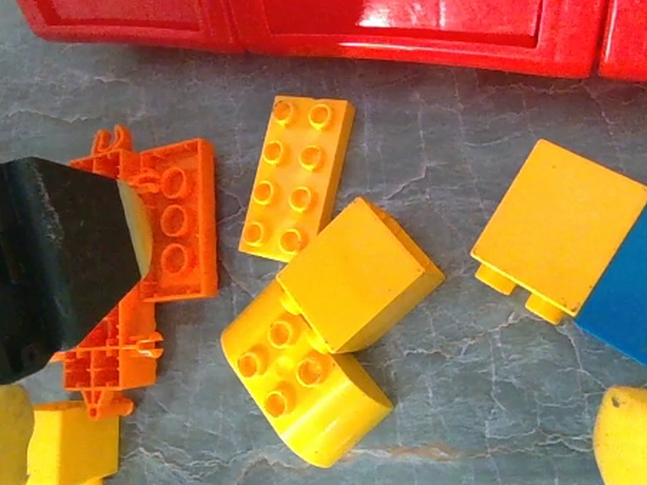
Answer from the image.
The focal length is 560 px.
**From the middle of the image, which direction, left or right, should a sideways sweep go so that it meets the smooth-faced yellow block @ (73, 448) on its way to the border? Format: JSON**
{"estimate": "left"}

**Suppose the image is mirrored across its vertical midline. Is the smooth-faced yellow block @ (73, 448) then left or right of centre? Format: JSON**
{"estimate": "right"}

